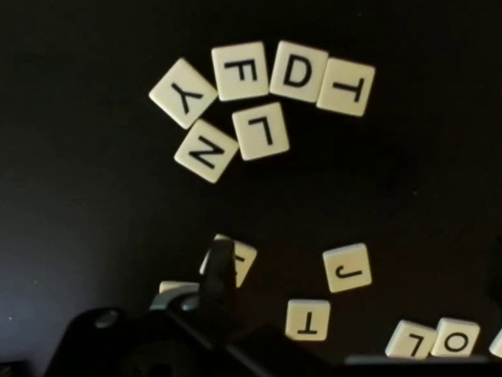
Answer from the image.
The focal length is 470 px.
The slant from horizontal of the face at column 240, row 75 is 2°.
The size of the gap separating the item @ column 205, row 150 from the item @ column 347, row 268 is 56 mm.
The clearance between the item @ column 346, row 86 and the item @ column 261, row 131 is 14 mm.
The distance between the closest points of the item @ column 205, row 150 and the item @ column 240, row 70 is 11 mm.
